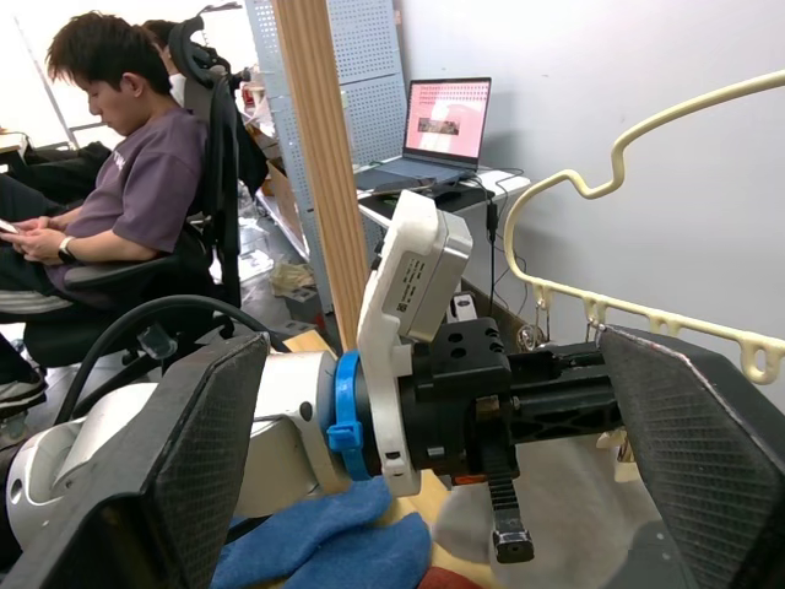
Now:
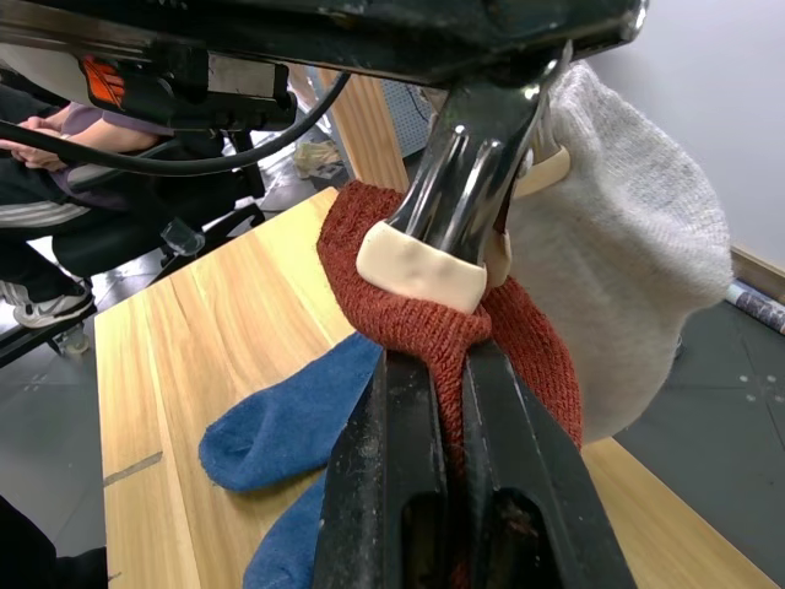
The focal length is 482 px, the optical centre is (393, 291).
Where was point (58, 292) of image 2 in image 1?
[12, 378]
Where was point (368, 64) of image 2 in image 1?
moved
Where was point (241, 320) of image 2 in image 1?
hidden
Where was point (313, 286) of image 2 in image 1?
hidden
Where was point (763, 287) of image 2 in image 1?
hidden
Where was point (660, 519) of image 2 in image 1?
out of view
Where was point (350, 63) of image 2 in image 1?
moved
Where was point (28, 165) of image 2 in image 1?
[27, 257]
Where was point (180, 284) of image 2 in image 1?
hidden
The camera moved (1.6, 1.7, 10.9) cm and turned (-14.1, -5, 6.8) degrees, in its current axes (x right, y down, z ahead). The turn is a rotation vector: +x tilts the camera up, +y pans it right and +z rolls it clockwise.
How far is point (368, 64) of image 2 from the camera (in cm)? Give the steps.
Match in image 1: it moved, so can't triangulate
Estimated depth: about 8.4 cm
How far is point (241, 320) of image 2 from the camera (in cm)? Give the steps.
Match in image 1: hidden, so can't triangulate
Estimated depth: about 42.8 cm
